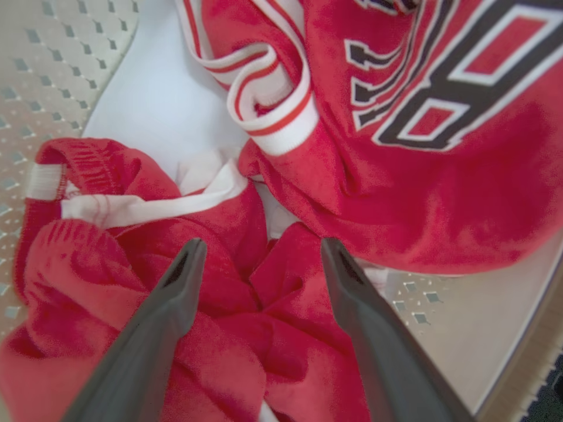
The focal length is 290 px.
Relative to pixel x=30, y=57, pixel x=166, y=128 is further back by 6.1 cm.
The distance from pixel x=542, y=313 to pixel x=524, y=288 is 1.1 cm.
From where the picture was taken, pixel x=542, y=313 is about 10.7 cm away.
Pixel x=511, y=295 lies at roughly 11.7 cm from the camera.
